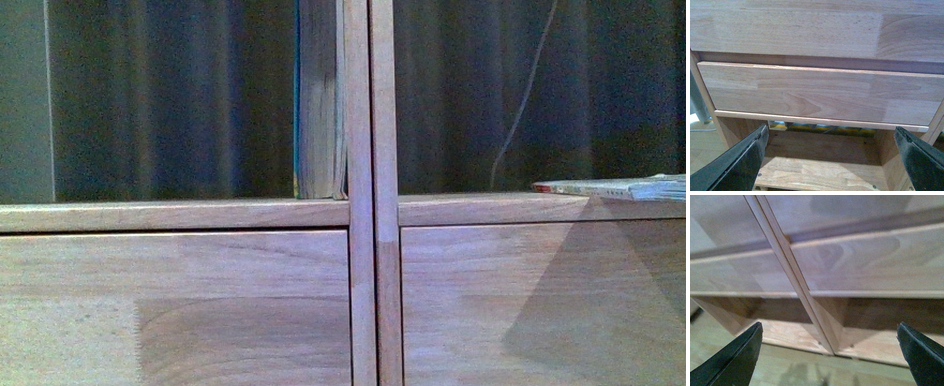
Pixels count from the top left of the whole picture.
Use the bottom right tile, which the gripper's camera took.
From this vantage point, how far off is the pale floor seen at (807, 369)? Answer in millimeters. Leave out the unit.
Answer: 699
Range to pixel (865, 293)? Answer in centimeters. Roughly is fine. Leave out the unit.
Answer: 36
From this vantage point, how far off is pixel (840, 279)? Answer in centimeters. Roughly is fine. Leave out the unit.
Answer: 36
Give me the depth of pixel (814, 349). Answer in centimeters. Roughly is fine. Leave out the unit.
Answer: 71
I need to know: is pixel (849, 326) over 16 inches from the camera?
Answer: yes
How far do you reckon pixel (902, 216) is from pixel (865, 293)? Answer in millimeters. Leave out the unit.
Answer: 171
